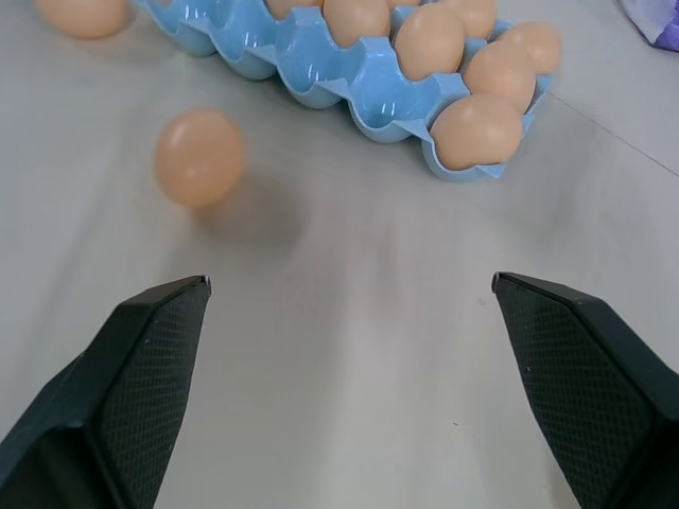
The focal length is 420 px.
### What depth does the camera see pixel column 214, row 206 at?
21.2 cm

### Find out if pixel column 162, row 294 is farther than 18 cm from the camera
no

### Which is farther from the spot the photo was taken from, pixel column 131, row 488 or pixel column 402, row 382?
pixel column 402, row 382

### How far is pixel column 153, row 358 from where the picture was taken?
7.0 cm

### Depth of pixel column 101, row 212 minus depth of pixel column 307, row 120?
-5.5 cm

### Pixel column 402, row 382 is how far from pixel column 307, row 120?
16.6 cm

